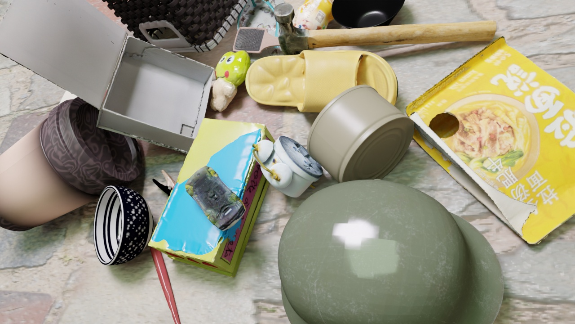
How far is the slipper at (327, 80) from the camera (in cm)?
64.7
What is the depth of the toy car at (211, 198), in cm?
55.4
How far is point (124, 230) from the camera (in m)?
0.615
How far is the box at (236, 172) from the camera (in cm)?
62.4
